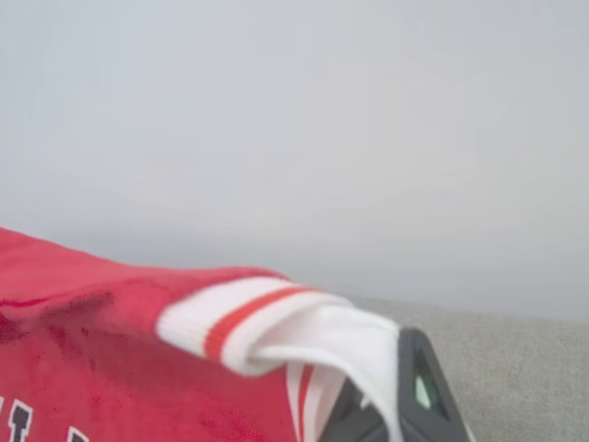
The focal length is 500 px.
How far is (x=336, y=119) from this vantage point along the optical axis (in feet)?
1.518

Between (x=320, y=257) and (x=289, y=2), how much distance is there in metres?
0.270

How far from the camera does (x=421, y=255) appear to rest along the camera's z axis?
509mm

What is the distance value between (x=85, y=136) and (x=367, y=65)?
0.364 m

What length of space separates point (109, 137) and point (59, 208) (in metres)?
0.137

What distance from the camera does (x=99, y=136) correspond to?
0.619 metres

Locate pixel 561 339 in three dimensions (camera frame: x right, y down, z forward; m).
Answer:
(0.169, 0.076, 0.293)

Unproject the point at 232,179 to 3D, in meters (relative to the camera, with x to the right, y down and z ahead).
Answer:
(-0.065, -0.044, 0.567)

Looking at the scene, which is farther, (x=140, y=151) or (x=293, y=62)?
(x=140, y=151)

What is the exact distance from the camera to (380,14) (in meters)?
0.388

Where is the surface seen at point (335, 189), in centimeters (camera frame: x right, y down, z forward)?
(4.1, -3.2, 51.1)

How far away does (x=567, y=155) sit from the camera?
0.376 m

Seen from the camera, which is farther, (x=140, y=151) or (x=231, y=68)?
(x=140, y=151)

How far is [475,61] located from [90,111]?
1.390ft

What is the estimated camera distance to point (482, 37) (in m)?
0.360

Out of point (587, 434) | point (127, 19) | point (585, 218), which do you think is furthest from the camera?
point (127, 19)

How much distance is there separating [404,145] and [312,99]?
9.3cm

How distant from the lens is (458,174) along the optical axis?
1.424ft

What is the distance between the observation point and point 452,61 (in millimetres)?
381

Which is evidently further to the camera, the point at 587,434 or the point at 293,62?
the point at 293,62

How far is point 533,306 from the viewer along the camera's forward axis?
0.473 meters

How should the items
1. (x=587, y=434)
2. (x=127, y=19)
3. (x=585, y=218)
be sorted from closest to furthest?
(x=587, y=434) < (x=585, y=218) < (x=127, y=19)

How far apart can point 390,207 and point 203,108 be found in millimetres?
209
